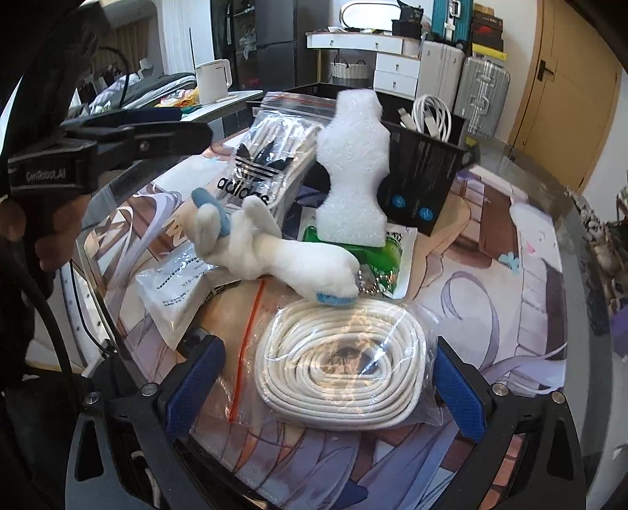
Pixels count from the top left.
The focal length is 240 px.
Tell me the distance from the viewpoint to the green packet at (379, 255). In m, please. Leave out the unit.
0.131
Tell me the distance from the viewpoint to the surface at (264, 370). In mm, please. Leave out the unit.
98
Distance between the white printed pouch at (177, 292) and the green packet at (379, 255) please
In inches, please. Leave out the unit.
4.8
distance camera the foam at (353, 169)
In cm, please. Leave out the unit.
11.6
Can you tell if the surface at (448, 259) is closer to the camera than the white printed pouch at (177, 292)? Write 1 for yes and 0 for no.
0
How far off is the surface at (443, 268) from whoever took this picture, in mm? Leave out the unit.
153
